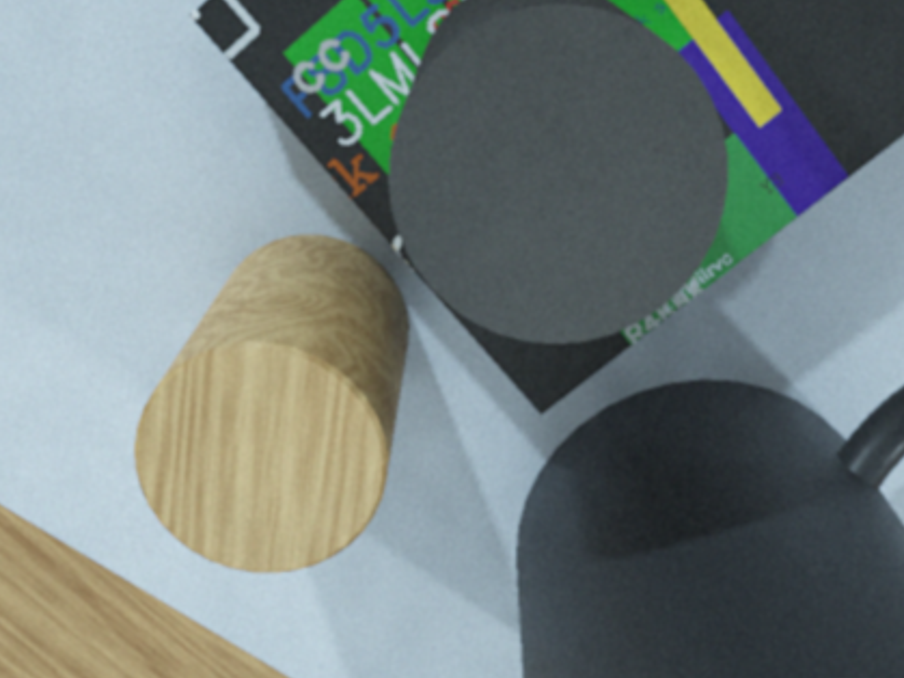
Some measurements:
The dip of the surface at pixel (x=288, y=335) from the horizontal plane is 89°.
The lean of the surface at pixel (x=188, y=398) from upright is 90°.
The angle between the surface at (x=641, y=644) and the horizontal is 90°.
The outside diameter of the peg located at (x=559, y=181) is 4 centimetres.
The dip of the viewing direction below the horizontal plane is 72°.
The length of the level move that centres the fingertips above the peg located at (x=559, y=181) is 5 centimetres.
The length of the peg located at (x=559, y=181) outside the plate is 7 centimetres.
